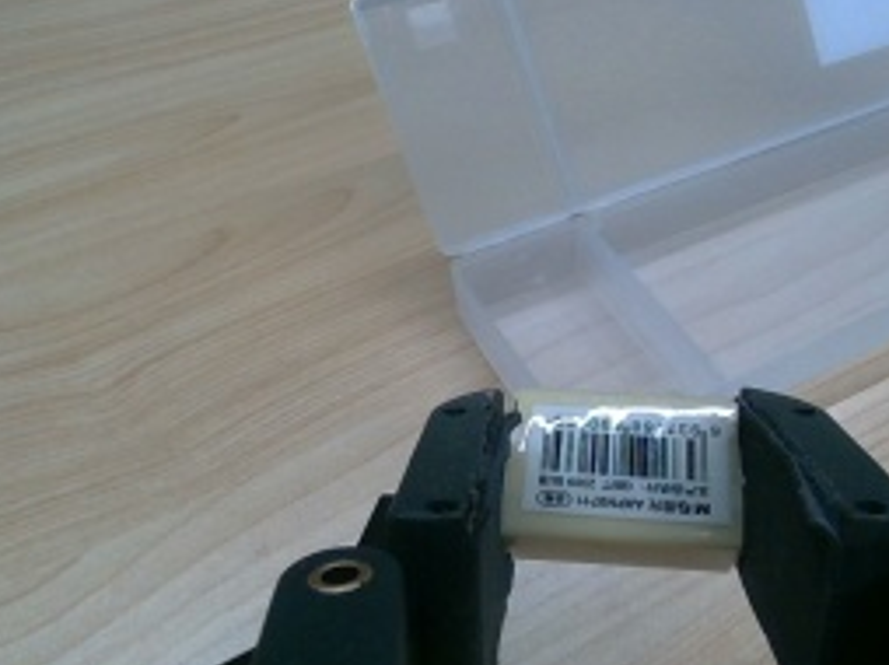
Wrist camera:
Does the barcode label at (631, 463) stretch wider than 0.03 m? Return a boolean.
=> False
